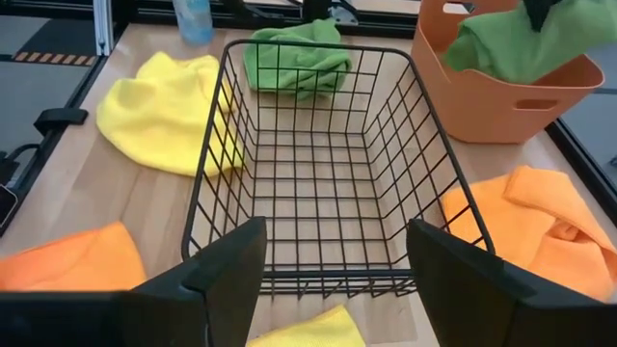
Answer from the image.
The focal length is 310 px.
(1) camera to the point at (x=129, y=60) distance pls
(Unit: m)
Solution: Roughly 0.511 meters
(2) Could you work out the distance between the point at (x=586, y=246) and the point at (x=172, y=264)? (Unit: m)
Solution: Roughly 0.432 meters
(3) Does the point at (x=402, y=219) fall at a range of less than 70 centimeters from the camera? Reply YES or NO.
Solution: YES
